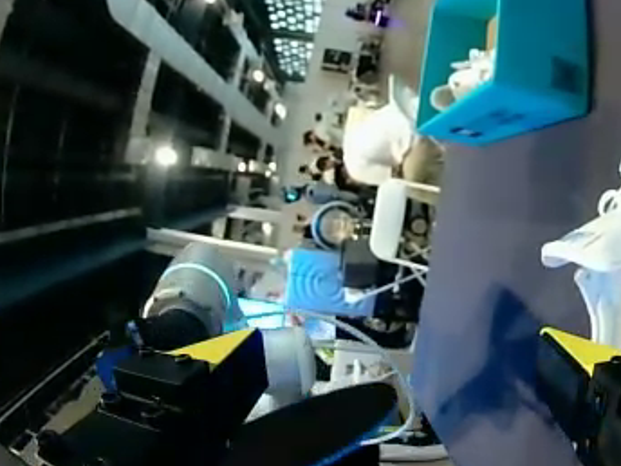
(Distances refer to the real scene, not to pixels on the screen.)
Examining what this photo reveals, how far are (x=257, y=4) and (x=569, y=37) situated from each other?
8.62 m

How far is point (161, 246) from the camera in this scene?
6940mm

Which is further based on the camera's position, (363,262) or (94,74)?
(94,74)

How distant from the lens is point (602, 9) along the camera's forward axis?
0.31 metres

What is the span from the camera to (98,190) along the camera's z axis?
17.903 feet

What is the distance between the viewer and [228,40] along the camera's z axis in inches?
297.75

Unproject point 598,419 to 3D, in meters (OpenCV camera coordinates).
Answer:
(0.063, 0.047, 0.062)

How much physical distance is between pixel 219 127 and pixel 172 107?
1.47m

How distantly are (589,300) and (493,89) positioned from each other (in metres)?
0.27

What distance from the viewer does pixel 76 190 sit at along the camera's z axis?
5.00m

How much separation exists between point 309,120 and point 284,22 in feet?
7.87

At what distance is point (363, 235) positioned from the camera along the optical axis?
10.064 ft

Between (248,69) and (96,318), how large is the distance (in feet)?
19.69

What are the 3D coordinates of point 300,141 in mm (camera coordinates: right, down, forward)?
(-237, -1851, 7660)

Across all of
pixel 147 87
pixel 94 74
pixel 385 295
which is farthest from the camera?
pixel 147 87

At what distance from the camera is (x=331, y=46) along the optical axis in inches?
281.19

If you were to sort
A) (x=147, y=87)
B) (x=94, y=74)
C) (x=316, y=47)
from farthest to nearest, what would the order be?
1. (x=316, y=47)
2. (x=147, y=87)
3. (x=94, y=74)

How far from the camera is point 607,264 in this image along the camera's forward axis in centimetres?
15.3

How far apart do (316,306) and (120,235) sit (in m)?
4.42

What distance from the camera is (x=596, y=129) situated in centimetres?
33.9

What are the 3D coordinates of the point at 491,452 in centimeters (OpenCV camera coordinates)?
(26.6, 36.7, 49.0)

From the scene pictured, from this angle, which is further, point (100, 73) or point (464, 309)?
point (100, 73)

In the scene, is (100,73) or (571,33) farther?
(100,73)
